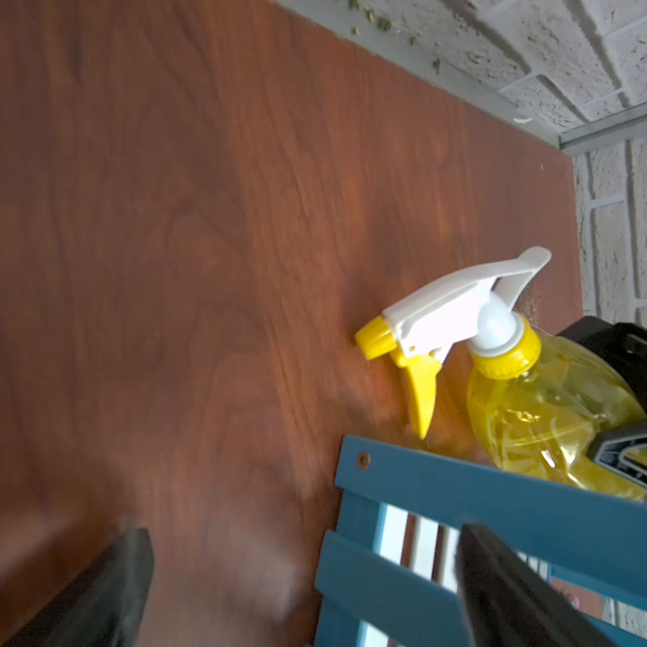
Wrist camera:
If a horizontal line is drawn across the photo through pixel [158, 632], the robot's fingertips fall above it.
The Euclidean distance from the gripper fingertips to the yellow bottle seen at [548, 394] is 17 cm.
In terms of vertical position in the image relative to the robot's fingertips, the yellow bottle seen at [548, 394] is further up.
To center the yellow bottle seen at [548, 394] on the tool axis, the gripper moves 13 cm to the right and 3 cm down.
